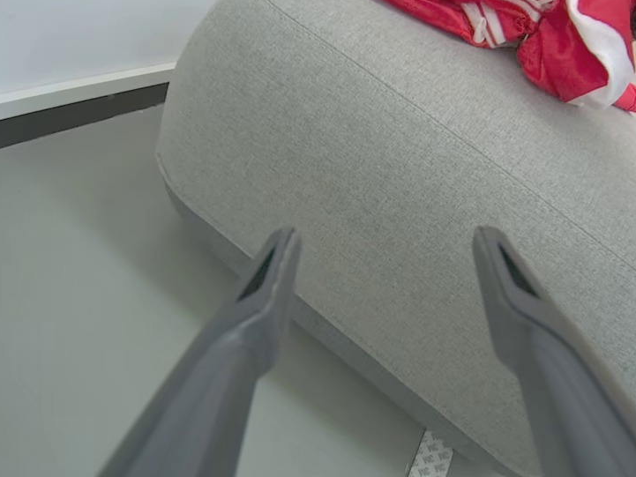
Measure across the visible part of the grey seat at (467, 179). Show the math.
Physical span ~ 35.0 cm
Edges: (379, 388), (517, 64)
Apparent span = sqrt((517 - 379)**2 + (388 - 64)**2) = 352 px
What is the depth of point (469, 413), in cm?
39.2
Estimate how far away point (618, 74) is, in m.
0.347
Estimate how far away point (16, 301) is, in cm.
40.4
